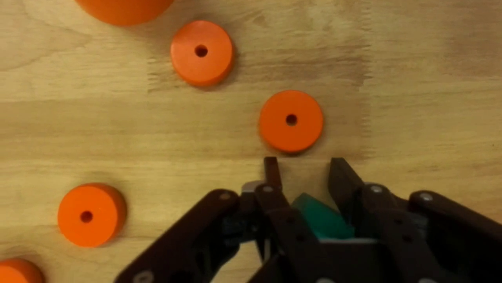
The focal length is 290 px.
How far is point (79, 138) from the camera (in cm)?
17.7
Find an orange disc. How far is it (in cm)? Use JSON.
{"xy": [201, 45], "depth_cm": 16.6}
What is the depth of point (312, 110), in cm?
16.5
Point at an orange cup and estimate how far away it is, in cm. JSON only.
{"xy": [117, 12], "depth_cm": 16.1}
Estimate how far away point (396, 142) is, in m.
0.175
